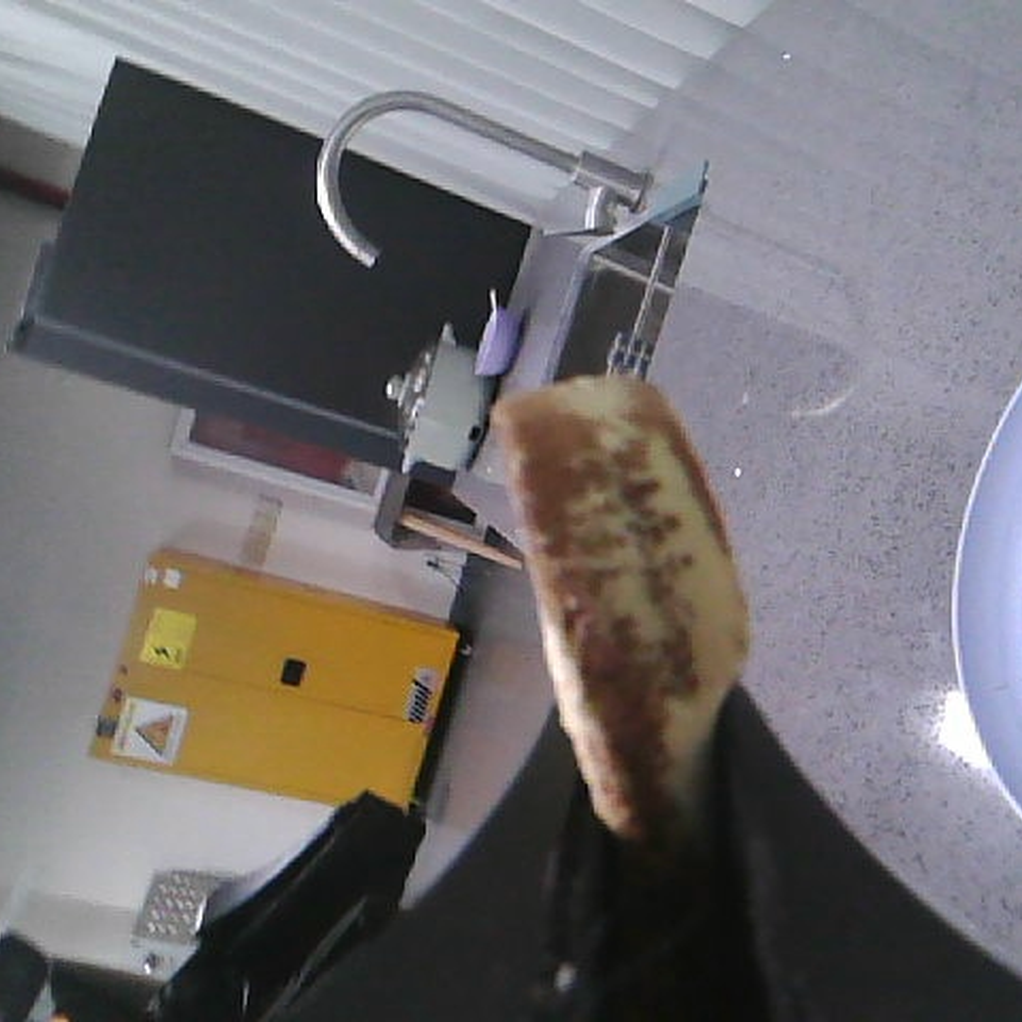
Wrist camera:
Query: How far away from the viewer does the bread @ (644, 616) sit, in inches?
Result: 3.8 inches.
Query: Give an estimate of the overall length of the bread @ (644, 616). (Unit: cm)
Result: 4.8 centimeters.
